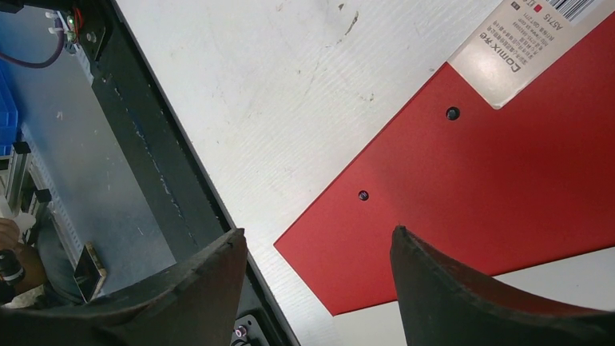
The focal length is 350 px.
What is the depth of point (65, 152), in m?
0.65
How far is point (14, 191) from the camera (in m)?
0.87
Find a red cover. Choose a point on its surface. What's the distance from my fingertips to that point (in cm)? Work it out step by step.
Where the fingertips would meet: at (317, 236), depth ~ 14.9 cm
Red cover: at (521, 183), depth ~ 19.9 cm
Ahead = object depth - fingertip depth = 19.9 - 14.9 = 5.0 cm
Right of the fingertips ~ 11.7 cm
Down from the fingertips ~ -2.5 cm
Distance = sqrt(ahead**2 + right**2 + down**2) = sqrt(5.0**2 + 11.7**2 + (-2.5)**2) = 13.0 cm
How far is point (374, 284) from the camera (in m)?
0.28
